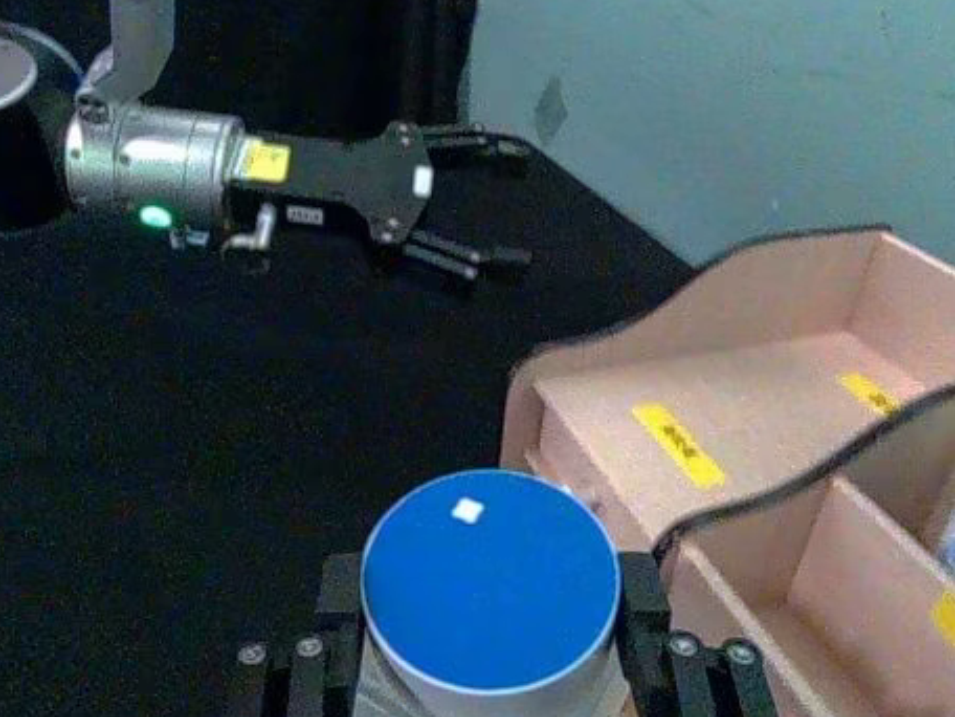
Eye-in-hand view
Which is closer to where the photo was taken from, the blue lid seen at x=491, y=571 or the pale wooden tiered organiser seen at x=775, y=367?
Answer: blue lid
What does the blue lid seen at x=491, y=571 measure across? Answer in m. Roughly is fine.
Answer: 0.05
